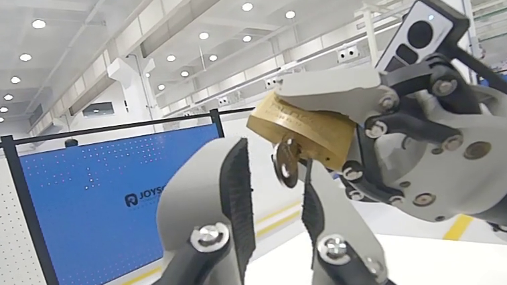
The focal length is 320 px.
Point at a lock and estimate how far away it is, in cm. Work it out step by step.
Pixel: (307, 126)
Edges: (251, 113), (348, 147)
Span in the image = sqrt((348 - 251)^2 + (147 - 113)^2) = 103 px
Real span ≈ 4.6 cm
Depth = focal length * real span / span in the image = 320 * 4.6 / 103 = 14.3 cm
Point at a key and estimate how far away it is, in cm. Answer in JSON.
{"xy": [285, 162], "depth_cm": 13.7}
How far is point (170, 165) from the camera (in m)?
2.454
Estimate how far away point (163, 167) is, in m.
2.412
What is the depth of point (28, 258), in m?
1.773
